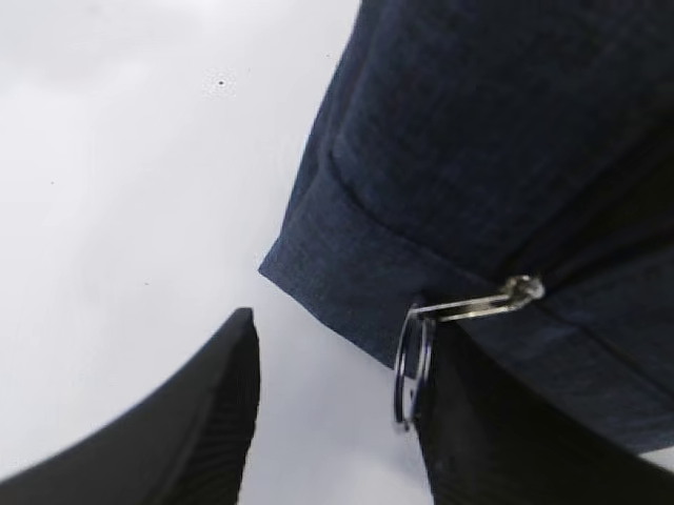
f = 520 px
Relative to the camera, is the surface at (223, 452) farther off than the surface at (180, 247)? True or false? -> false
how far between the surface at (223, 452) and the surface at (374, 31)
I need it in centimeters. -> It's about 7 cm.
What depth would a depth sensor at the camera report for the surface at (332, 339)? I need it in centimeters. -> 20 cm from the camera.
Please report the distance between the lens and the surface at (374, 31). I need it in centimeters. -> I'd say 8 cm.
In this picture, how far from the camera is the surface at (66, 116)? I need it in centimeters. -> That's 28 cm.
